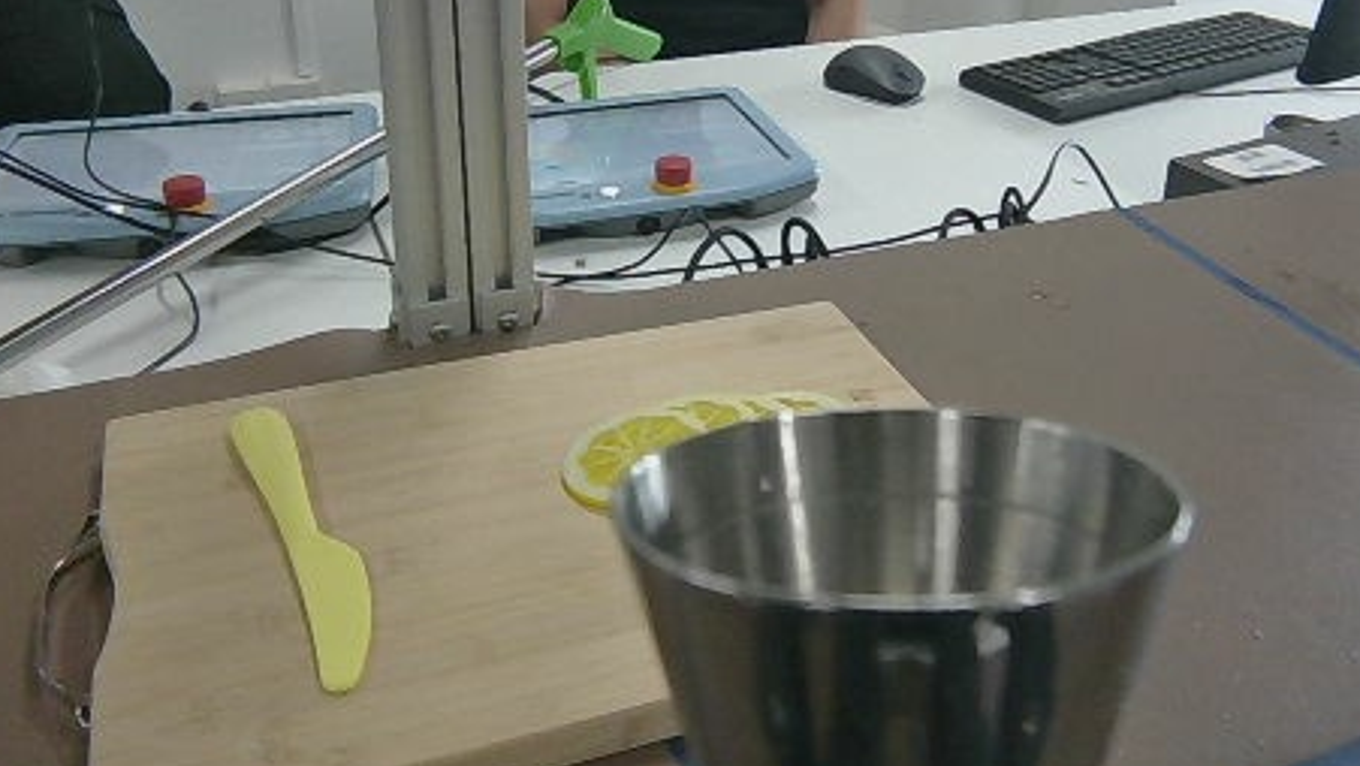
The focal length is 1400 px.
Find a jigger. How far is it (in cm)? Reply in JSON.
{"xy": [872, 568], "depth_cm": 14.7}
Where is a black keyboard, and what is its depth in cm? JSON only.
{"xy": [1105, 76], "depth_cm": 138.4}
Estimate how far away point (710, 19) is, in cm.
175.9
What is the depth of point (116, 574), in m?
0.49
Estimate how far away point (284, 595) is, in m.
0.48
